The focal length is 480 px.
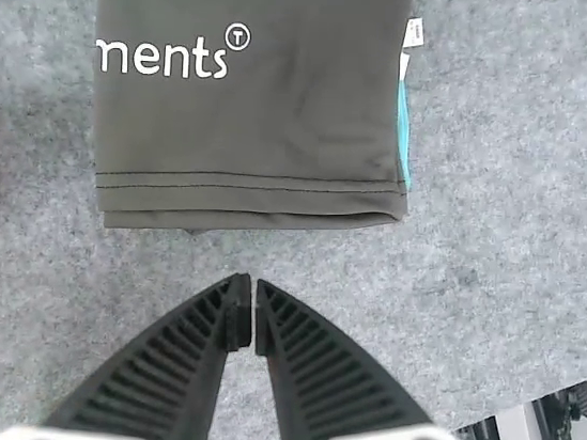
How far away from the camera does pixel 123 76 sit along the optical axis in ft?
0.707

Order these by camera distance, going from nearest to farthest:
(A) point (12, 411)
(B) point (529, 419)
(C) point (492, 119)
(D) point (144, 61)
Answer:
(D) point (144, 61) → (A) point (12, 411) → (C) point (492, 119) → (B) point (529, 419)

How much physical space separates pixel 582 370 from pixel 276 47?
0.302 metres

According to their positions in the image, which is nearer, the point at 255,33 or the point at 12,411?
the point at 255,33

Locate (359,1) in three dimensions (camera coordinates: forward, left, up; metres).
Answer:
(0.224, -0.031, 0.102)

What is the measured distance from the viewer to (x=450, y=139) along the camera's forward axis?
29.6 cm

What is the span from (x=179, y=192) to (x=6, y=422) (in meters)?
0.167

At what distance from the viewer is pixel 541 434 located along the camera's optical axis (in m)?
1.049

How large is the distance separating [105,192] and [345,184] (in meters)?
0.114

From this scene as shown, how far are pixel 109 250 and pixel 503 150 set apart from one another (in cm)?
24.3

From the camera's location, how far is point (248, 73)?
23.0 centimetres

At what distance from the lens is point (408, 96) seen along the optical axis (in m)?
0.286

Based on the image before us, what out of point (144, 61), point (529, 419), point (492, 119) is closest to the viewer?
point (144, 61)

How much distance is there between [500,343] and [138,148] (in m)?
0.261

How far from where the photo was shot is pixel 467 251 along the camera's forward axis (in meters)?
0.311

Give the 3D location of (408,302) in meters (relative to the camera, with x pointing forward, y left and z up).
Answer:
(0.308, -0.073, -0.052)

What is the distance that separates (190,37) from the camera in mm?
222

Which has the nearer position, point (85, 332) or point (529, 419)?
point (85, 332)

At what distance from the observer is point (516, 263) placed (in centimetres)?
32.0

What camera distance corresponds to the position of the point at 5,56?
0.238 metres

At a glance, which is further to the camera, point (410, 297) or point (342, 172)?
point (410, 297)

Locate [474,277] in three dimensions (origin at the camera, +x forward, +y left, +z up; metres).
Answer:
(0.315, -0.117, -0.037)

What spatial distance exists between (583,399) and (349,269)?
0.935 m
